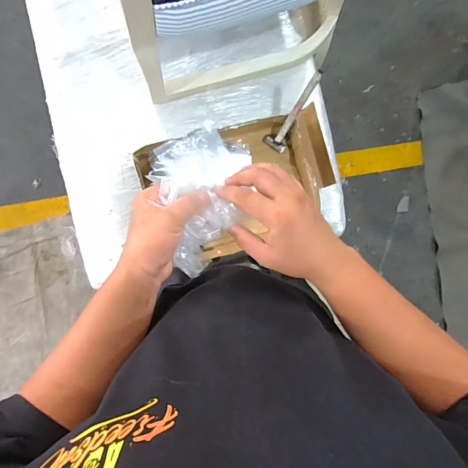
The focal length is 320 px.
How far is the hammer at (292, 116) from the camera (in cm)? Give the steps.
Edge pixels: (323, 71), (265, 143)
Actual size parallel to the image plane ≈ 18.7 cm
Size in pixels = √((323 - 265)² + (143 - 71)²) = 92 px
Depth = focal length × actual size / size in pixels = 320 × 18.7 / 92 = 65.0 cm
